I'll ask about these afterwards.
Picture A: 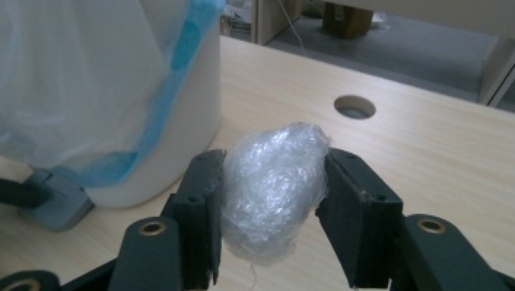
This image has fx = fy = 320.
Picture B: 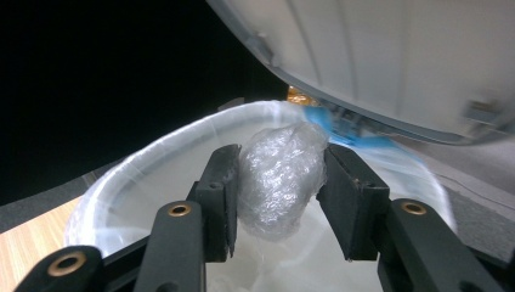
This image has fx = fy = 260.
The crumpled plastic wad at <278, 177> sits 96 mm from the camera.
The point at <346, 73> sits 187 mm from the camera.
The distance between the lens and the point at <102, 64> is 327 mm.
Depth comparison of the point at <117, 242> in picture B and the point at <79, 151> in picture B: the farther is the point at <79, 151> in picture B.
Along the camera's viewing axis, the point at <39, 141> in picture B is 332 mm out.
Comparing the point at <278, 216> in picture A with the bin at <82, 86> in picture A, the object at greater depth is the bin at <82, 86> in picture A.
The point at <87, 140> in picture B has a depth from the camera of 366 mm.
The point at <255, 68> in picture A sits 444 mm from the camera.
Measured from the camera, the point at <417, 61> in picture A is 1721 mm away.
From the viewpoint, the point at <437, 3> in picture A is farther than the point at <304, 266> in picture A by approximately 1056 mm.
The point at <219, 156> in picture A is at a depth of 106 mm.
